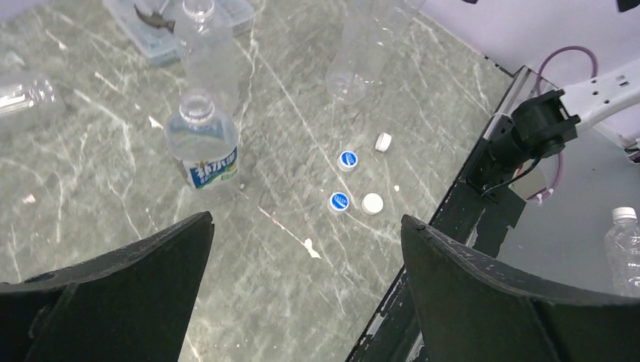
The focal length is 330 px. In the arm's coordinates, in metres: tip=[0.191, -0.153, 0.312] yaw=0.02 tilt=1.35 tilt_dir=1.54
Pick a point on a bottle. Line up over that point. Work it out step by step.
Bottle: pixel (203, 30)
Going straight down, the gripper lands at: (262, 299)
Gap right in the picture ≈ -0.098 m
Gap up in the picture ≈ 0.254 m
Picture right, in the arm's axes = (cos(yaw), sin(yaw)) = (cos(0.02), sin(0.02)) = (1.000, 0.020)
Picture up, in the arm's axes = (-sin(yaw), cos(yaw)) = (-0.020, 1.000)
Move = gap right * picture right + gap up * picture up = -0.098 * (1.000, 0.020) + 0.254 * (-0.020, 1.000) = (-0.103, 0.252) m
New position = tip + move = (0.191, -0.153) + (-0.103, 0.252) = (0.088, 0.099) m
Distance to move = sqrt((-0.103)^2 + 0.252^2) = 0.272 m
Already lined up (within 0.02 m)? 0.272 >= 0.02, so no
